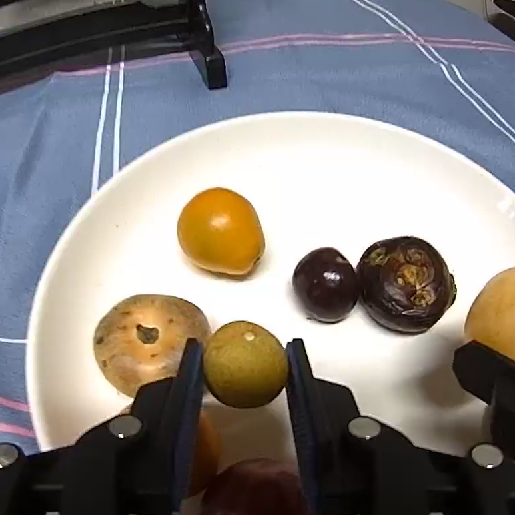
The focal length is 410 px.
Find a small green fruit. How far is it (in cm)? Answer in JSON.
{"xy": [246, 364], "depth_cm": 10.6}
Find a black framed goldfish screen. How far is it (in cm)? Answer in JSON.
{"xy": [28, 36], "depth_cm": 30.1}
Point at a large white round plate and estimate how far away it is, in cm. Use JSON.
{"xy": [375, 156], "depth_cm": 22.7}
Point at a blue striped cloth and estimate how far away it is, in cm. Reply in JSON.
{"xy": [310, 48], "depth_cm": 35.1}
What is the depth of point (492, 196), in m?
0.199
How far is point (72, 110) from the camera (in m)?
0.302
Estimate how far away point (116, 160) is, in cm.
26.0
